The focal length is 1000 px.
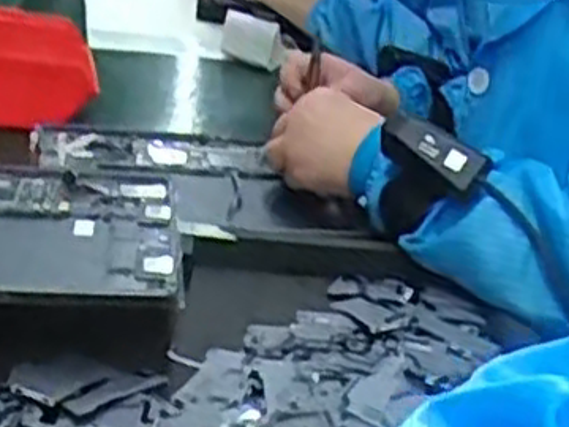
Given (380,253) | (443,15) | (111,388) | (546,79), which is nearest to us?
(111,388)

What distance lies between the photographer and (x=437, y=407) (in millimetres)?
288

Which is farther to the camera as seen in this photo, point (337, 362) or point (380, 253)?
point (380, 253)

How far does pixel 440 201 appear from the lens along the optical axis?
0.614 metres

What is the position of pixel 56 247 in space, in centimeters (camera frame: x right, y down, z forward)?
(-12.2, 1.8, 54.7)

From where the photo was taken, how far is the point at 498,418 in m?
0.269

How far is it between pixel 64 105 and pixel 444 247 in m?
0.356

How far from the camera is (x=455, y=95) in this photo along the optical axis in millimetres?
916

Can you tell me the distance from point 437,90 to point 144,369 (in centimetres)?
46.9

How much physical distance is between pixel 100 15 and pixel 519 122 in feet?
2.406

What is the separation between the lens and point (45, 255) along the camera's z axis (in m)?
0.540

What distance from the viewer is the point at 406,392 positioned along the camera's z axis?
1.659 ft

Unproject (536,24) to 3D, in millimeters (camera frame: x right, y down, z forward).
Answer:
(179, -135, 697)

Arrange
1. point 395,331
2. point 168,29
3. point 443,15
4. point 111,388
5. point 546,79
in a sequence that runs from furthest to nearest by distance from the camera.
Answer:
point 168,29
point 443,15
point 546,79
point 395,331
point 111,388

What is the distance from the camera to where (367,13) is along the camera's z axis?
3.626ft

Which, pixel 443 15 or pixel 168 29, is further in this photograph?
pixel 168 29

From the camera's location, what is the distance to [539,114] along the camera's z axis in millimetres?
660

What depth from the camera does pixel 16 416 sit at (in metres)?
0.475

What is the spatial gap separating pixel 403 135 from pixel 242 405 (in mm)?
207

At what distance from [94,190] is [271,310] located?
0.422 feet

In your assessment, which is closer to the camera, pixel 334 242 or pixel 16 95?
pixel 334 242

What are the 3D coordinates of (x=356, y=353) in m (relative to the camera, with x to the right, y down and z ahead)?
(0.040, 0.079, 0.560)

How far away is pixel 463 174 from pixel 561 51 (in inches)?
6.15
